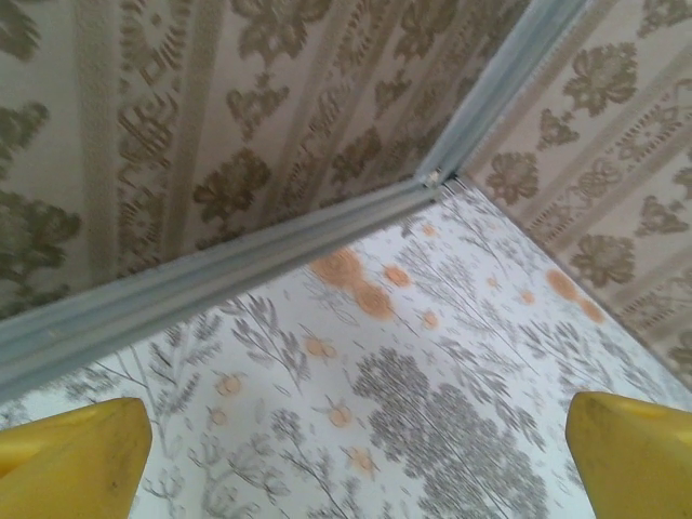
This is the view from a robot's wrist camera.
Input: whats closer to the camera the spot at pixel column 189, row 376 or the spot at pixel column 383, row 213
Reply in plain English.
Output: It looks like the spot at pixel column 189, row 376 is nearer.
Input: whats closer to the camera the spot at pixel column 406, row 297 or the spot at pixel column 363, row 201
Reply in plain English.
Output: It looks like the spot at pixel column 406, row 297 is nearer.
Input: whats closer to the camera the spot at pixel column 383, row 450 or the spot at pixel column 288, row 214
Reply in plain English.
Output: It looks like the spot at pixel column 383, row 450 is nearer.
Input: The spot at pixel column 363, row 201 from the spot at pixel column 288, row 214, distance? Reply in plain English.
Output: roughly 8.7 cm
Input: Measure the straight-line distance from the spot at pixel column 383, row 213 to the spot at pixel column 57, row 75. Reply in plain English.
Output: They're about 29.1 cm apart.
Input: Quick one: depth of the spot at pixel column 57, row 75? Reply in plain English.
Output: About 17.5 cm.
